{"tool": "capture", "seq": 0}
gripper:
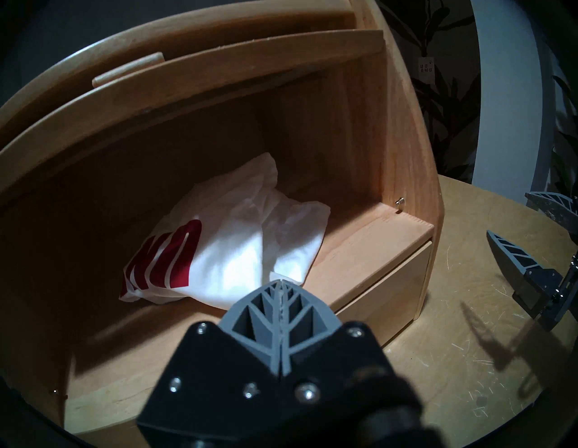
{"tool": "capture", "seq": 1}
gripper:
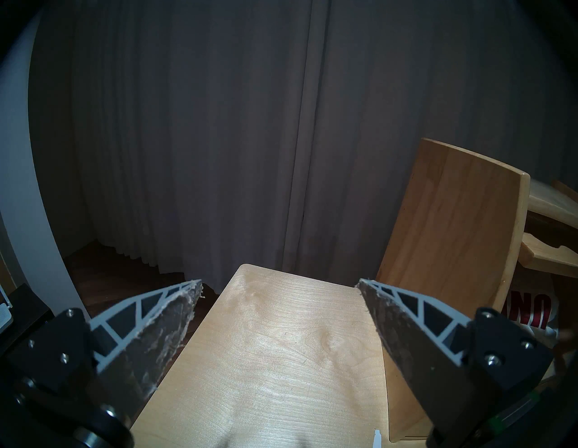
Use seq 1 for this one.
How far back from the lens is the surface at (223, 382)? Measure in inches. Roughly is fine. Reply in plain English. Maybe 13 inches.
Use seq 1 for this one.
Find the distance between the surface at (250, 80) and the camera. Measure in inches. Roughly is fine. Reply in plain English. 36 inches from the camera.
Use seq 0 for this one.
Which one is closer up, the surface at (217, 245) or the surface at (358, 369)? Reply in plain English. The surface at (358, 369) is nearer the lens.
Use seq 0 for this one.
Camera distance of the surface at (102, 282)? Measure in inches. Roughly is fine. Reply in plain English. The camera is 10 inches from the surface at (102, 282).
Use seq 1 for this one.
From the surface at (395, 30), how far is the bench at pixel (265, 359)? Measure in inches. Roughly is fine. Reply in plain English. Close to 47 inches.
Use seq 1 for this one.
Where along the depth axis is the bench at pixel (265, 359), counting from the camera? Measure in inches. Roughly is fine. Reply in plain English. Maybe 15 inches.
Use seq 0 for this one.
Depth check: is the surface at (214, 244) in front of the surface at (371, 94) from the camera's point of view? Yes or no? Yes.
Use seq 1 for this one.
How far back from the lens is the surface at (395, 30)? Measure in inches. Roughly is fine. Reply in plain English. 29 inches.
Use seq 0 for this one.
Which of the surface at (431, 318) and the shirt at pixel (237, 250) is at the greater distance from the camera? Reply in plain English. The surface at (431, 318) lies farther out.
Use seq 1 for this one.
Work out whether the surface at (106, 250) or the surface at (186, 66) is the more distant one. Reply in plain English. The surface at (106, 250) is farther.
